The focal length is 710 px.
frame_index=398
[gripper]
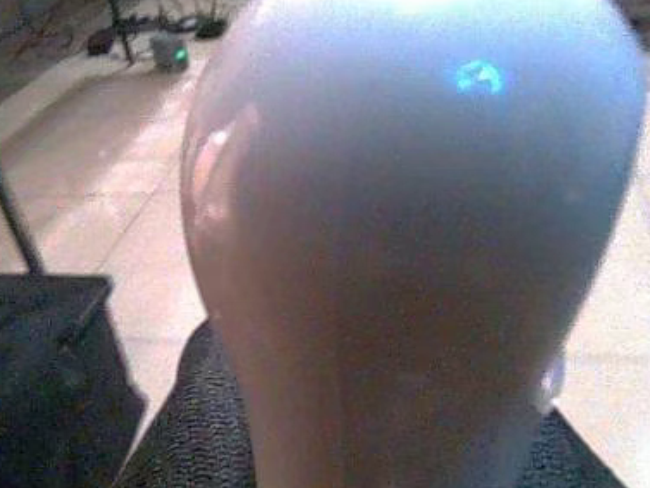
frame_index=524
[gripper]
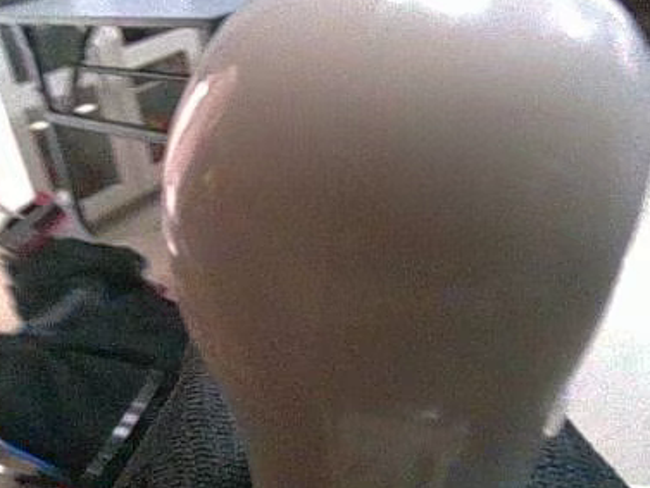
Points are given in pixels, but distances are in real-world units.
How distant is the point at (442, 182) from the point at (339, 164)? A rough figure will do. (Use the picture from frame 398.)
7 millimetres
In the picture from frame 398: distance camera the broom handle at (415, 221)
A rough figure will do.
50 millimetres
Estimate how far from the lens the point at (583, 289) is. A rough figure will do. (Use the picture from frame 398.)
58 millimetres
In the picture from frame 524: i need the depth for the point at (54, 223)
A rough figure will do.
1208 millimetres
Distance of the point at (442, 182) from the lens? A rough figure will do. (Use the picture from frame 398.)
49 millimetres
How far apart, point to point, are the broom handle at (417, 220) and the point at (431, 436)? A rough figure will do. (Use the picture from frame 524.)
21 millimetres
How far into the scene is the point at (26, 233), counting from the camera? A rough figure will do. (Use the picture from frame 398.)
1126 millimetres
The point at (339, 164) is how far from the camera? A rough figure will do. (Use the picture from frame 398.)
49 millimetres
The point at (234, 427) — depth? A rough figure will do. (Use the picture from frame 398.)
60 millimetres
